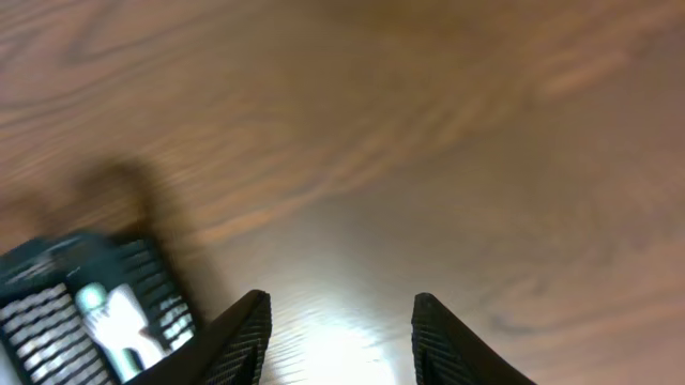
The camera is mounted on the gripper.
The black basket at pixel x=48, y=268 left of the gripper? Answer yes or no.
yes
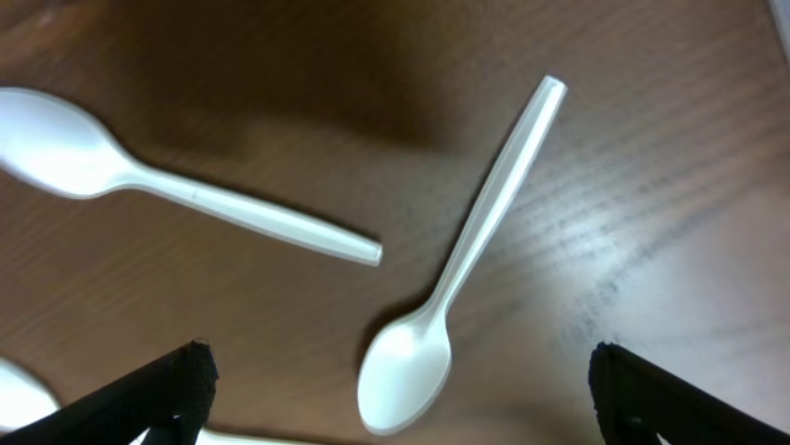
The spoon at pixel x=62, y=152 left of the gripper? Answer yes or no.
yes
